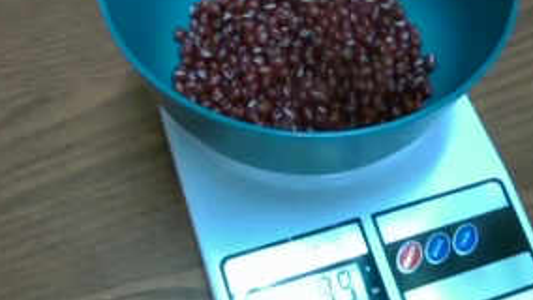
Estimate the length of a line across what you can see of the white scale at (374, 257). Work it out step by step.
True size ≈ 15.0 cm
Edge pixels: (203, 256), (505, 170)
Apparent size = sqrt((505 - 203)^2 + (256 - 170)^2) = 314 px
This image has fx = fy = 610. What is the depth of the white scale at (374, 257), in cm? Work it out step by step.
Distance = focal length * true size / apparent size = 610 * 15.0 / 314 = 29.1 cm
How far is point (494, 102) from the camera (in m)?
0.341
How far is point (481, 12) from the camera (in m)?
0.263
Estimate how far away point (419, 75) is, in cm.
28.6
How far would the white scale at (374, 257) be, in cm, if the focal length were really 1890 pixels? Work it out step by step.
Distance = focal length * true size / apparent size = 1890 * 15.0 / 314 = 90.3 cm
